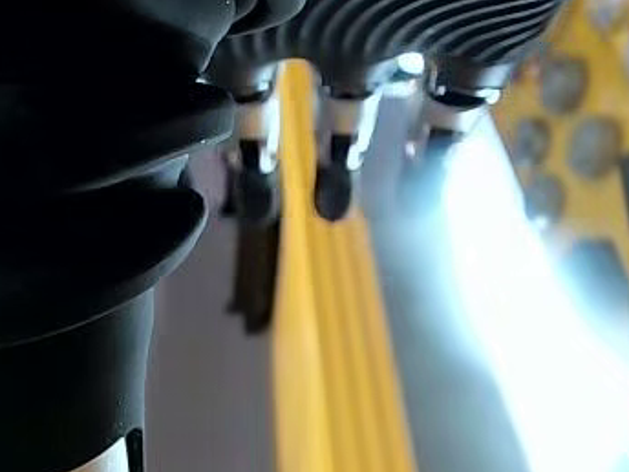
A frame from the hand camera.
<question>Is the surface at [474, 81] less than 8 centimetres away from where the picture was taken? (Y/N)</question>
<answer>N</answer>
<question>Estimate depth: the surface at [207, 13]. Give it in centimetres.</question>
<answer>7.2</answer>
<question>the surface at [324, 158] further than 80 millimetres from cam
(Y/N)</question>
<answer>Y</answer>
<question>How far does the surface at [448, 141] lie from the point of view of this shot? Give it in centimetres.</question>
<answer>16.0</answer>
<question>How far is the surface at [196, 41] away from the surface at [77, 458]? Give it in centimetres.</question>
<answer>6.2</answer>
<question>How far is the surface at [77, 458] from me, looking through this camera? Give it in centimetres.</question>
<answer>7.9</answer>
